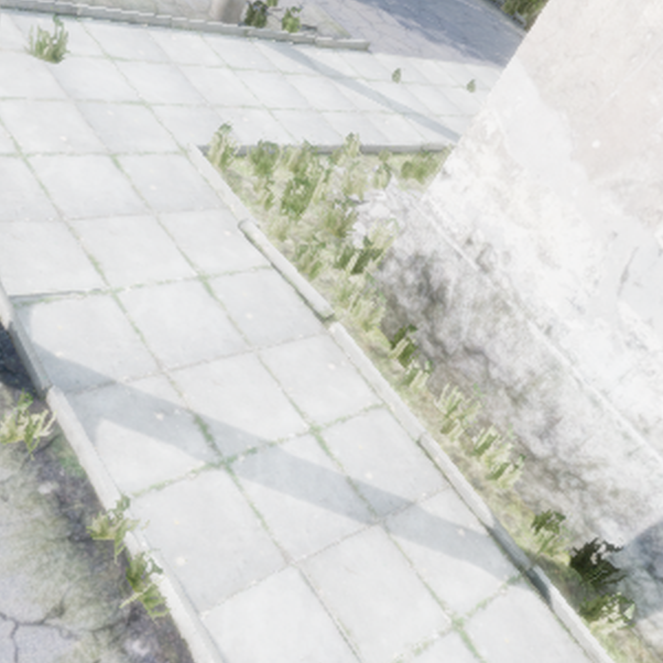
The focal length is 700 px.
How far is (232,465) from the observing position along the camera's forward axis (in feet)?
18.4

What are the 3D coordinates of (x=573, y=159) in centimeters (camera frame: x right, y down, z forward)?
(195, -137, 606)

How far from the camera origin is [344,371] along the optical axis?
23.2 feet

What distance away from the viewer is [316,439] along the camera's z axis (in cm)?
622

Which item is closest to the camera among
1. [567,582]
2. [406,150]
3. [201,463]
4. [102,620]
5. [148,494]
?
[102,620]

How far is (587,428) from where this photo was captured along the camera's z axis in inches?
249

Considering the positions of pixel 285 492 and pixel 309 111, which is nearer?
pixel 285 492

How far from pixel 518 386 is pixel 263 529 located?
2864 mm

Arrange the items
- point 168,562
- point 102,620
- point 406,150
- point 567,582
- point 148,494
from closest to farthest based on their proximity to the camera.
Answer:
point 102,620
point 168,562
point 148,494
point 567,582
point 406,150

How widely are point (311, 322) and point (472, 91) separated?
947cm

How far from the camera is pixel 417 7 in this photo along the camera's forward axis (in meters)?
17.7

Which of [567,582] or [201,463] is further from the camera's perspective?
[567,582]

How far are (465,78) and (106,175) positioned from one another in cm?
1013

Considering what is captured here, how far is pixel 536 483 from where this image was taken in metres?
6.76

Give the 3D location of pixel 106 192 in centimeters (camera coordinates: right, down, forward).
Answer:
(-238, -143, 737)

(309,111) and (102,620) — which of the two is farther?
(309,111)

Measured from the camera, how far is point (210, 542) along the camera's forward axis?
500cm

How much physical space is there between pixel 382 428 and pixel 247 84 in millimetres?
6268

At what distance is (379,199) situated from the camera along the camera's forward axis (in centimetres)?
954

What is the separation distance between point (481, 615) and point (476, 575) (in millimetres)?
363

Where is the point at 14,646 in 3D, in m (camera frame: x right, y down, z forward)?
(-1.89, 1.88, 3.92)

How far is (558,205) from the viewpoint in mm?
6204

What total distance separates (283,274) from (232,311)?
924mm
